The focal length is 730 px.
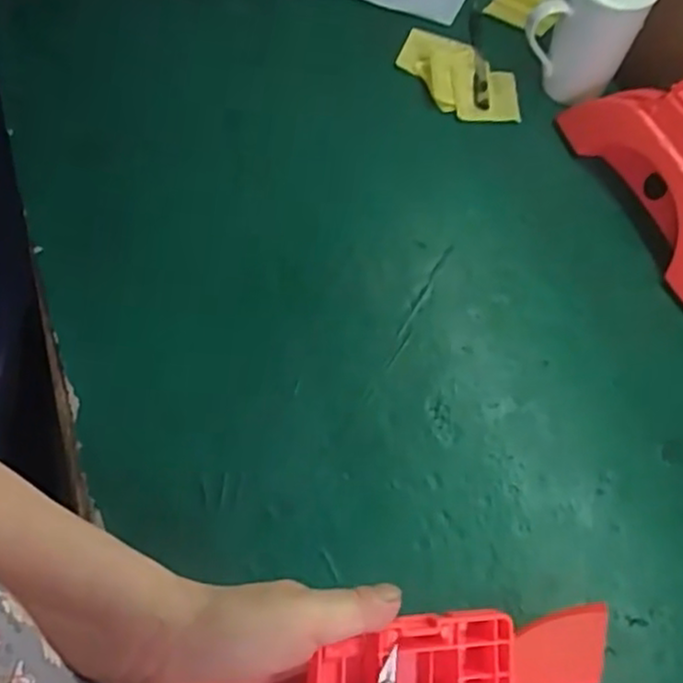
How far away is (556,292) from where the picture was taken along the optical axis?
2.025 ft

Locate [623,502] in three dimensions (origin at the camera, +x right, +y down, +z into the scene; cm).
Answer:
(20.9, 11.9, 53.2)

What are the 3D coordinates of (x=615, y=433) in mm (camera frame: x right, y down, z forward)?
(213, 71, 560)

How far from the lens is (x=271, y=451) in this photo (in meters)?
0.54

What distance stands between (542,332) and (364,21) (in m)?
0.39

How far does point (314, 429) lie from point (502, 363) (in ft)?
0.53

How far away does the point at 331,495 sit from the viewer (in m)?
0.53

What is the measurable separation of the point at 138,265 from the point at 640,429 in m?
0.43

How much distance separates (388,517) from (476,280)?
0.726ft

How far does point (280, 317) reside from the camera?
0.59 m

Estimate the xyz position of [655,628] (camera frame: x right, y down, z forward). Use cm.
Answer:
(21.7, 19.8, 49.2)

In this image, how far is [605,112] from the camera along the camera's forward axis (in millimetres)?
642

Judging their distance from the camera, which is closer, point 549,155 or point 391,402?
point 391,402

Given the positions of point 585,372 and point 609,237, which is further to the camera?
point 609,237

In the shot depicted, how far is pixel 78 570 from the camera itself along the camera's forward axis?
0.29m

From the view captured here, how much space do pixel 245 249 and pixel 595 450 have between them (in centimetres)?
32.9

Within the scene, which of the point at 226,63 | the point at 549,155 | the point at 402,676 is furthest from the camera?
the point at 226,63

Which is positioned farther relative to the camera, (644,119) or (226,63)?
(226,63)

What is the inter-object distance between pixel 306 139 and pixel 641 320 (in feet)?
1.14

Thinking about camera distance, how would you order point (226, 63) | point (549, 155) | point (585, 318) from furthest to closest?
point (226, 63) > point (549, 155) > point (585, 318)

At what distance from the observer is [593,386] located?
58.0cm

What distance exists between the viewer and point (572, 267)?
24.74 inches

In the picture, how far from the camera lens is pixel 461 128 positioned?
0.69 m
